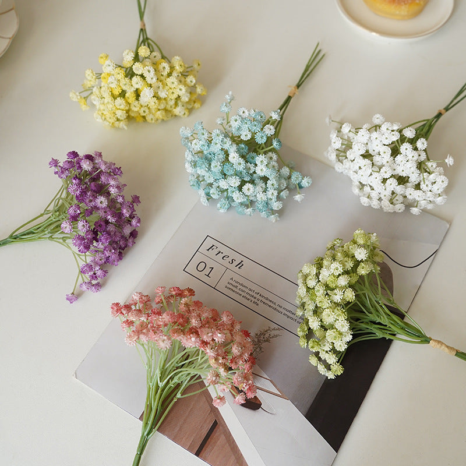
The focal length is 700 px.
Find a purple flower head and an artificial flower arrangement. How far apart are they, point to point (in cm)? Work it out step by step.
Purple flower head: at (94, 214), depth: about 67.4 cm
Artificial flower arrangement: at (244, 158), depth: about 67.5 cm
Gap in the image plane: about 15.4 cm
Depth gap = 67.5 - 67.4 = 0.1 cm
Distance = sqrt(gap in the image plane^2 + depth gap^2) = sqrt(15.4^2 + 0.1^2) = 15.4 cm
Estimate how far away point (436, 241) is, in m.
0.703
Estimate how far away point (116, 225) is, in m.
0.671
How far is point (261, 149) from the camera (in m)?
0.674
